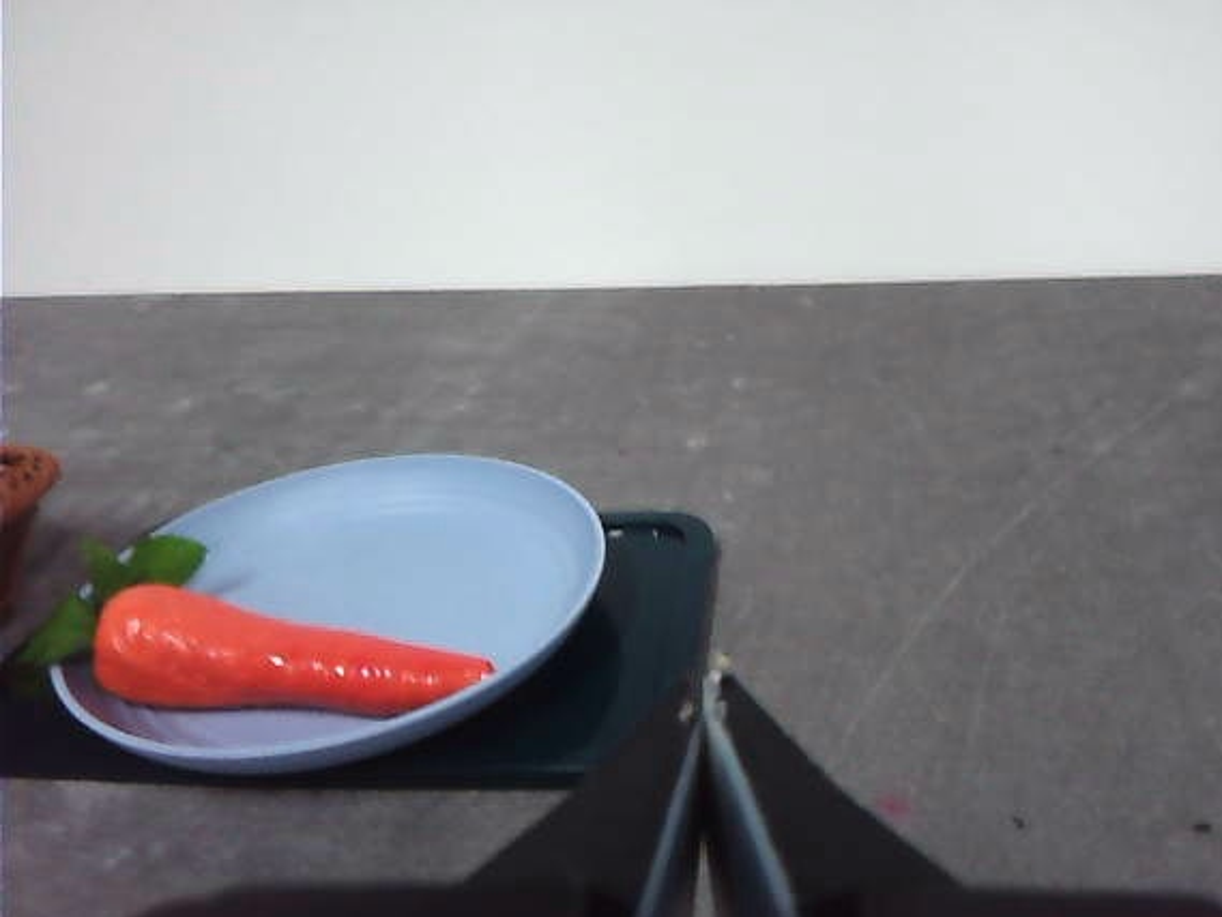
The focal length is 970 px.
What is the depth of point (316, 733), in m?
0.33
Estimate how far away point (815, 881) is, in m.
0.08
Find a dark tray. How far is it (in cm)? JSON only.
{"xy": [636, 643], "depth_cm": 36.6}
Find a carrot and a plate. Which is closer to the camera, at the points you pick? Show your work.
Carrot: pixel (175, 645), depth ≈ 32.1 cm
Plate: pixel (460, 552), depth ≈ 41.7 cm
Comparison: 32.1 < 41.7
Answer: carrot
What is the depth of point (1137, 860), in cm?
27.6
